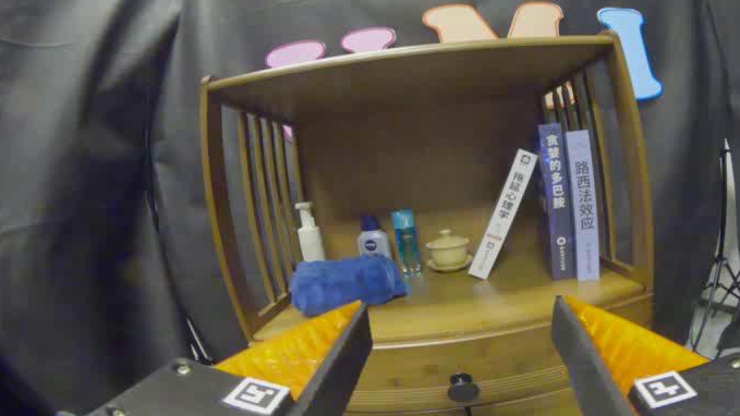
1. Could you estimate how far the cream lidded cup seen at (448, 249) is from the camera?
629 millimetres
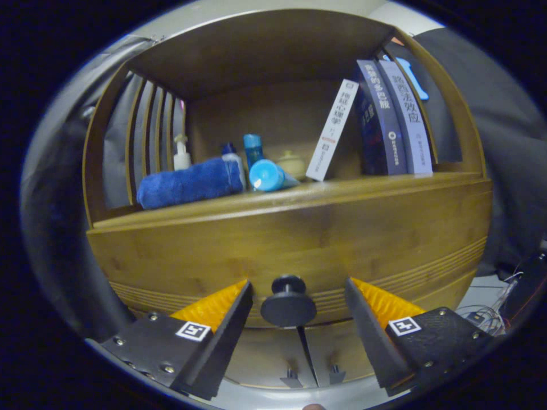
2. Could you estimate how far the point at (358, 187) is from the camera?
124 millimetres
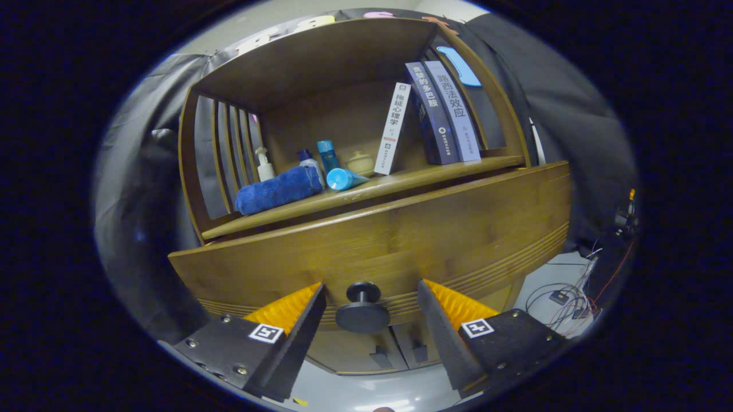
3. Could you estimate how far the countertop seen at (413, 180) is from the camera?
206 millimetres
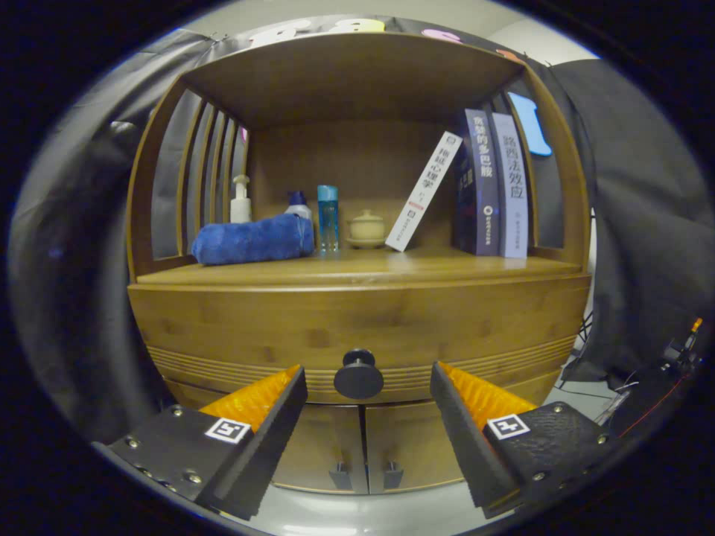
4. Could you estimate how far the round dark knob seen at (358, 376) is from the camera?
151 millimetres
